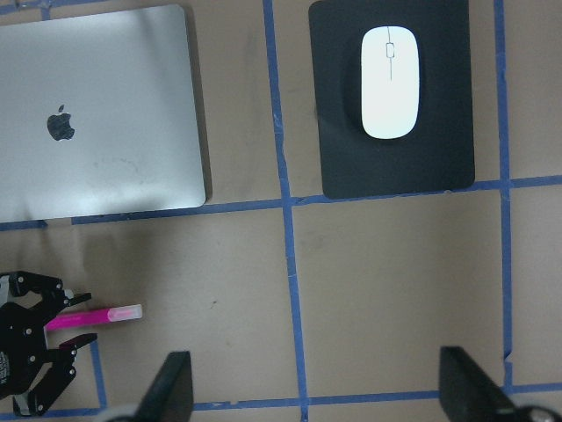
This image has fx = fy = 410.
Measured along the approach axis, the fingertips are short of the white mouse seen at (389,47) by 27.4 centimetres.
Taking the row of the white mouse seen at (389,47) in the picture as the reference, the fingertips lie below it.
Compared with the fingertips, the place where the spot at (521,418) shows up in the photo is lower.
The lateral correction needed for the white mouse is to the right.
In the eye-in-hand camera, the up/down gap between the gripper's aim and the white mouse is 19.3 centimetres up.
